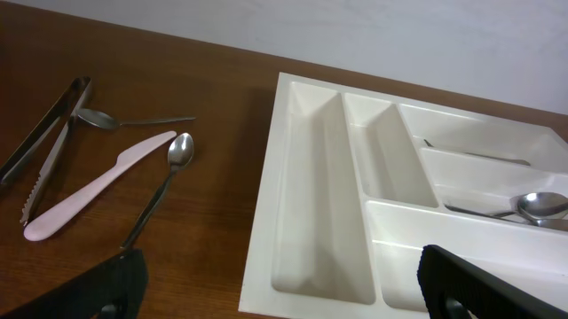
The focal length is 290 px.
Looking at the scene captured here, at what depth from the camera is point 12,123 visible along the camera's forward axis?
313mm

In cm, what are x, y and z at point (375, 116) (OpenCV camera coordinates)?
(13.4, -6.5, 42.6)

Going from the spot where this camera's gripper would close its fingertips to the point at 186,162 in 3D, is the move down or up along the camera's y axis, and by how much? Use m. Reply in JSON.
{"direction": "up", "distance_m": 0.031}

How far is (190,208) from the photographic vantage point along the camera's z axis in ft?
0.900

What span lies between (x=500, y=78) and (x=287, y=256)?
2.057ft

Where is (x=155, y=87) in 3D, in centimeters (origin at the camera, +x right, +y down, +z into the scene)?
(-18.9, -10.7, 41.9)

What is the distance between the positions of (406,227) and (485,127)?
0.270m

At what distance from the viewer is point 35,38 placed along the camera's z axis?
0.454 metres

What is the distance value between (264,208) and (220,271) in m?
0.066

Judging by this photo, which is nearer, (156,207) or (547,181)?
(156,207)

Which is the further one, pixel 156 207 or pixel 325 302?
pixel 156 207

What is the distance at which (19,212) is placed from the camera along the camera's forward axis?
0.240m

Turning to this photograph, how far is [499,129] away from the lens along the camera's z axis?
1.417ft

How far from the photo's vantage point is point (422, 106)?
0.421m

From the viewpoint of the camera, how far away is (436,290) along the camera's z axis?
8.6 cm

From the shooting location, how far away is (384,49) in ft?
1.897

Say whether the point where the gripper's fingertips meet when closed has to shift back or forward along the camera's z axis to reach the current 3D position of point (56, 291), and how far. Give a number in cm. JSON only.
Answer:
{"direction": "back", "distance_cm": 3.0}

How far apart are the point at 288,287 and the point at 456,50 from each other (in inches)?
22.80

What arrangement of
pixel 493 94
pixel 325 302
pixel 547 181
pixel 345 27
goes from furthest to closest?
pixel 493 94 → pixel 345 27 → pixel 547 181 → pixel 325 302

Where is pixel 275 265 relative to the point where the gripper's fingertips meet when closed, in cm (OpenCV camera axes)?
(-0.7, 5.6, 15.1)

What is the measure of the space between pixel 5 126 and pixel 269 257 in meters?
0.327

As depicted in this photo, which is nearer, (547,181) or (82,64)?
(547,181)

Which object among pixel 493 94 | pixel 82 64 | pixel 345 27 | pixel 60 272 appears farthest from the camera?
pixel 493 94

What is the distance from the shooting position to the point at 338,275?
0.245 metres

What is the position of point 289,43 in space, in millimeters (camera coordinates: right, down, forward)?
(9, -235, 579)

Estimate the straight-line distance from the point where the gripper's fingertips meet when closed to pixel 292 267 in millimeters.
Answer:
165

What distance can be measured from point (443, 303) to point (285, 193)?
0.234m
